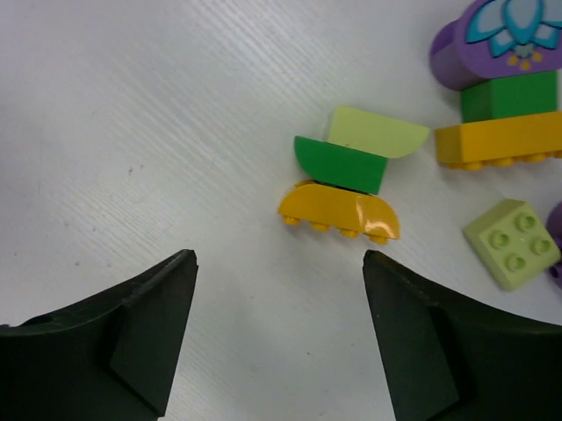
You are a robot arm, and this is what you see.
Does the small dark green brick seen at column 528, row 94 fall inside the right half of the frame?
yes
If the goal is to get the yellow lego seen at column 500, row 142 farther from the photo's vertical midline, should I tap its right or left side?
left
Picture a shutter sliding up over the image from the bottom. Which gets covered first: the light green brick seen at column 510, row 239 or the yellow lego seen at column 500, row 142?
the light green brick
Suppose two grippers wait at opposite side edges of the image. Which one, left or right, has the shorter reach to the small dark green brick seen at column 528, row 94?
right
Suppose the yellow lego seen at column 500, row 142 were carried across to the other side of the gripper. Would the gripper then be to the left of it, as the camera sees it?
no
